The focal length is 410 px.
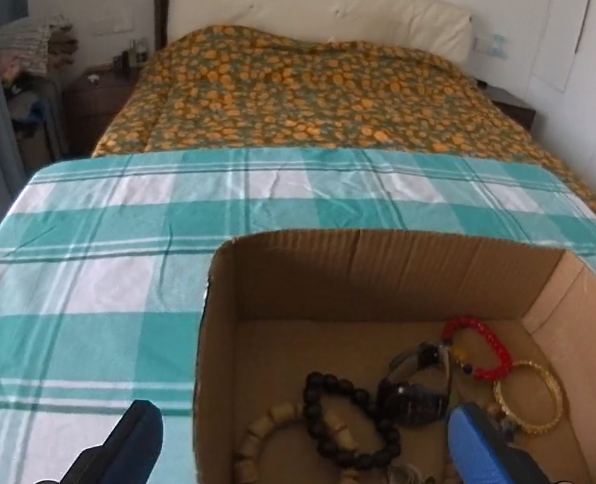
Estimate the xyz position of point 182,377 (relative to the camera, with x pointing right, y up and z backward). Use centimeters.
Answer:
(-8.7, -9.9, -28.7)

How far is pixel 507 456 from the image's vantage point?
79 millimetres

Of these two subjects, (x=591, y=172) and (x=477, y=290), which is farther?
(x=591, y=172)

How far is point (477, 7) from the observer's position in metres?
2.09

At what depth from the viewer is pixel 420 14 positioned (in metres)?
1.99

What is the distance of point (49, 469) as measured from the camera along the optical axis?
0.21m

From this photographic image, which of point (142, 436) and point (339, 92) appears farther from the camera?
point (339, 92)

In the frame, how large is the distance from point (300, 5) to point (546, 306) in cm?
202.8

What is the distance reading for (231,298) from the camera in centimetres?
28.9

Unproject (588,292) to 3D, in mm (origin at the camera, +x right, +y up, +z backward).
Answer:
(239, -34, -279)

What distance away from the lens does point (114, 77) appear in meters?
2.00

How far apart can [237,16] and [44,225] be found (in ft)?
6.03

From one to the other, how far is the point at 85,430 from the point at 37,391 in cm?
5.8

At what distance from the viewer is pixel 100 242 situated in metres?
0.41

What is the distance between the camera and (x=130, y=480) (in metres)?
0.08

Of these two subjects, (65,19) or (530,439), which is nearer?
(530,439)

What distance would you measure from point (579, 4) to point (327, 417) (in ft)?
9.29
